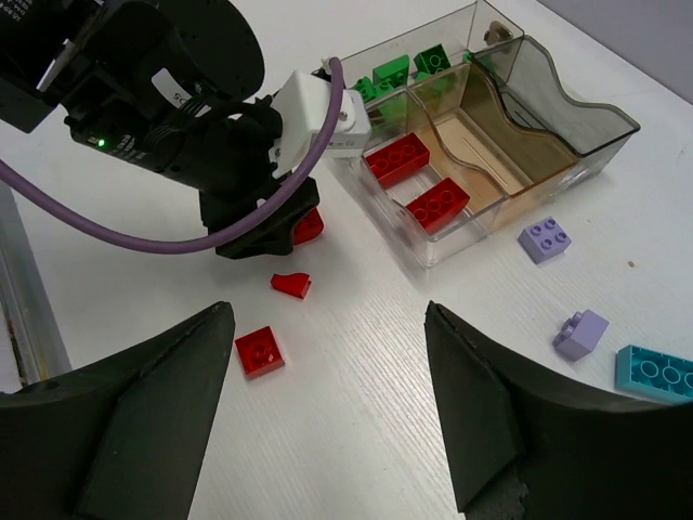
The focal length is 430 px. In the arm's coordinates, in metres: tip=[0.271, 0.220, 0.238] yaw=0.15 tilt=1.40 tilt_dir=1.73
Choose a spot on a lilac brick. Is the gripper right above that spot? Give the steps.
Lilac brick: pixel (580, 333)
Where the gripper would land: (347, 422)
Gap right in the image ≈ 0.186 m
Gap up in the image ≈ 0.063 m
Image right, in the arm's axes = (cos(yaw), sin(yaw)) = (cos(0.15), sin(0.15)) = (0.989, 0.149)
Image up, in the arm's axes = (-sin(yaw), cos(yaw)) = (-0.149, 0.989)
Move = gap right · image right + gap up · image up = 0.186 · (0.989, 0.149) + 0.063 · (-0.149, 0.989) = (0.175, 0.090) m
Target = tip + move = (0.271, 0.220) + (0.175, 0.090) = (0.446, 0.310) m
Distance to move = √(0.175² + 0.090²) = 0.197 m
Lined up (within 0.02 m)? 0.197 ≥ 0.02, so no
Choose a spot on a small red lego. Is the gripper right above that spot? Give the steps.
Small red lego: pixel (258, 349)
Where the gripper would land: (347, 422)
Gap right in the image ≈ -0.076 m
Gap up in the image ≈ 0.055 m
Image right, in the arm's axes = (cos(yaw), sin(yaw)) = (cos(0.15), sin(0.15)) = (0.989, 0.149)
Image up, in the arm's axes = (-sin(yaw), cos(yaw)) = (-0.149, 0.989)
Move = gap right · image right + gap up · image up = -0.076 · (0.989, 0.149) + 0.055 · (-0.149, 0.989) = (-0.083, 0.043) m
Target = tip + move = (0.271, 0.220) + (-0.083, 0.043) = (0.188, 0.263) m
Distance to move = √((-0.083)² + 0.043²) = 0.093 m
Lined up (within 0.02 m)? 0.093 ≥ 0.02, so no
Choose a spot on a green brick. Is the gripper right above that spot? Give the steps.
Green brick: pixel (393, 70)
Where the gripper would land: (347, 422)
Gap right in the image ≈ 0.050 m
Gap up in the image ≈ 0.371 m
Image right, in the arm's axes = (cos(yaw), sin(yaw)) = (cos(0.15), sin(0.15)) = (0.989, 0.149)
Image up, in the arm's axes = (-sin(yaw), cos(yaw)) = (-0.149, 0.989)
Move = gap right · image right + gap up · image up = 0.050 · (0.989, 0.149) + 0.371 · (-0.149, 0.989) = (-0.006, 0.374) m
Target = tip + move = (0.271, 0.220) + (-0.006, 0.374) = (0.265, 0.594) m
Distance to move = √((-0.006)² + 0.374²) = 0.374 m
Lined up (within 0.02 m)? 0.374 ≥ 0.02, so no
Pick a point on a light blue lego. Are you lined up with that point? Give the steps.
Light blue lego: pixel (653, 374)
Where the gripper would land: (347, 422)
Gap right in the image ≈ 0.243 m
Gap up in the image ≈ 0.032 m
Image right, in the arm's axes = (cos(yaw), sin(yaw)) = (cos(0.15), sin(0.15)) = (0.989, 0.149)
Image up, in the arm's axes = (-sin(yaw), cos(yaw)) = (-0.149, 0.989)
Move = gap right · image right + gap up · image up = 0.243 · (0.989, 0.149) + 0.032 · (-0.149, 0.989) = (0.236, 0.068) m
Target = tip + move = (0.271, 0.220) + (0.236, 0.068) = (0.507, 0.288) m
Distance to move = √(0.236² + 0.068²) = 0.246 m
Lined up (within 0.02 m)? 0.246 ≥ 0.02, so no
